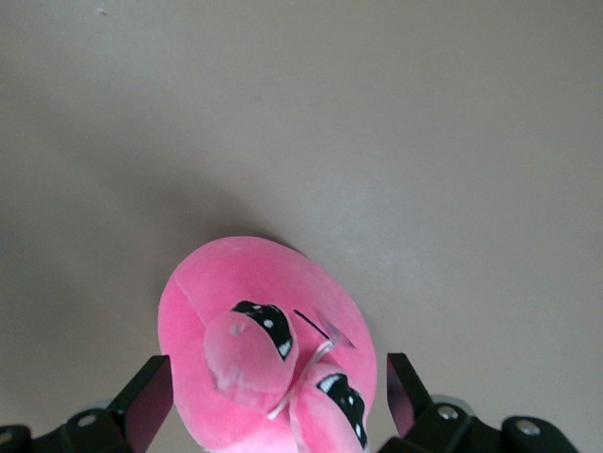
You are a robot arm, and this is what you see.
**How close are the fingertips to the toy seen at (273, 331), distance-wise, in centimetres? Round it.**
Looks like 2 cm.

